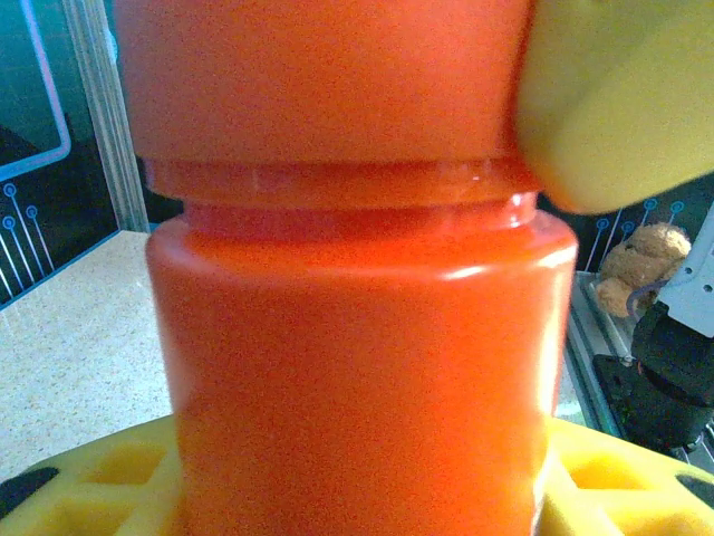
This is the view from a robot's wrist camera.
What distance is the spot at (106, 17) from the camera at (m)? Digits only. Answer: 0.628
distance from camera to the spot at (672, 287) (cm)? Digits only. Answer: 35.7
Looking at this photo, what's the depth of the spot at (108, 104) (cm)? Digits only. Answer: 68.0
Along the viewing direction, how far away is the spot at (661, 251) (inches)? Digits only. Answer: 21.8
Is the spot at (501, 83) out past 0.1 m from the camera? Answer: No
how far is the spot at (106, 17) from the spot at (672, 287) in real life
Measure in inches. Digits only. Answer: 30.9
